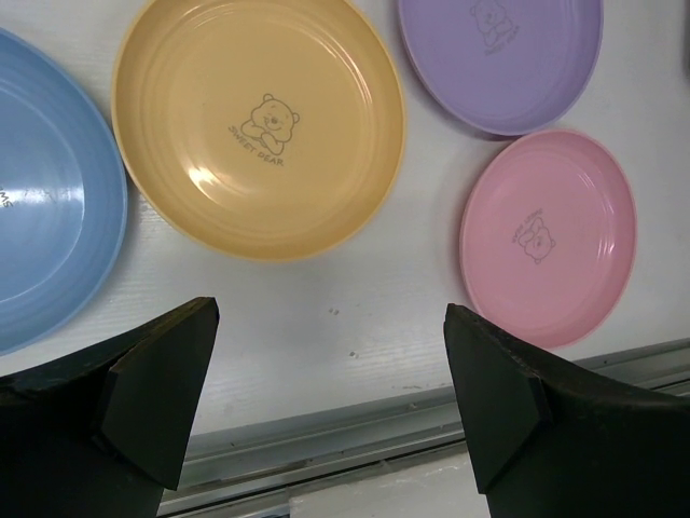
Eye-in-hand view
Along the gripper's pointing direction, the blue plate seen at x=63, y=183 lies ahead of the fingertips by 12.4 cm.
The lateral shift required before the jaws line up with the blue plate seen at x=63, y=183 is 17.4 cm to the left.
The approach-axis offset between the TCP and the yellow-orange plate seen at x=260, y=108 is 19.4 cm.
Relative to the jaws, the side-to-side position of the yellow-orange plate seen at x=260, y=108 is 5.6 cm to the left.
